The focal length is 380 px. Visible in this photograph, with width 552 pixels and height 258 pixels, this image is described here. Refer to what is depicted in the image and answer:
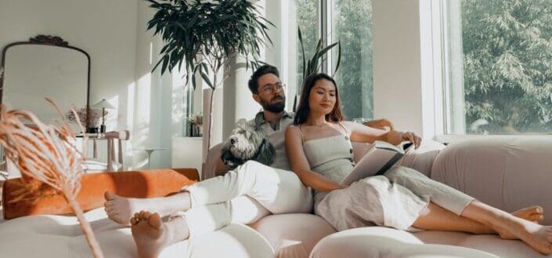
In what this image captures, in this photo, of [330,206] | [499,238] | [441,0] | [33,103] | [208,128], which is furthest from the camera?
[33,103]

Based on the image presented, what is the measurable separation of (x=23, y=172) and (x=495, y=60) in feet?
8.67

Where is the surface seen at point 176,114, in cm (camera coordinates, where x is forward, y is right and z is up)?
(621, -162, 23)

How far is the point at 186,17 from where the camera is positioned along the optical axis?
3.01m

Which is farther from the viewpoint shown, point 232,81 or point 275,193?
point 232,81

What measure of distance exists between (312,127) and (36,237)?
1388 millimetres

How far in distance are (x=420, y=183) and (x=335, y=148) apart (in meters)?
0.56

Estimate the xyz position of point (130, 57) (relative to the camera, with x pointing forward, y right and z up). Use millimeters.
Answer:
(6254, -2396, 1172)

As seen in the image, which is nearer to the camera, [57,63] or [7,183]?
[7,183]

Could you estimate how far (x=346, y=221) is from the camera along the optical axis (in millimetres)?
1542

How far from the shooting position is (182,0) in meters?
3.03

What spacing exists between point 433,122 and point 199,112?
3.63 meters

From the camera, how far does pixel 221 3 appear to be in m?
3.03

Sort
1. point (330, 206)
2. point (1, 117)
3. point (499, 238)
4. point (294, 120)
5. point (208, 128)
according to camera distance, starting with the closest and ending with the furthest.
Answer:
point (1, 117) < point (499, 238) < point (330, 206) < point (294, 120) < point (208, 128)

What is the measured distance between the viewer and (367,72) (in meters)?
3.35

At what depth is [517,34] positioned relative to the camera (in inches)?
90.0

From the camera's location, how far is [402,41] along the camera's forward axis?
2660mm

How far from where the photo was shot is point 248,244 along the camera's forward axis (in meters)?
1.35

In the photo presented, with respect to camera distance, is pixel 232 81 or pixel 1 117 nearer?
pixel 1 117

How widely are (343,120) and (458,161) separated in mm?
724

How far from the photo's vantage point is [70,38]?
5.88m

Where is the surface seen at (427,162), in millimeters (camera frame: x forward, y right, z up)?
(1935, 773, -171)

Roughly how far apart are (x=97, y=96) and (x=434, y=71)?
5.16 metres
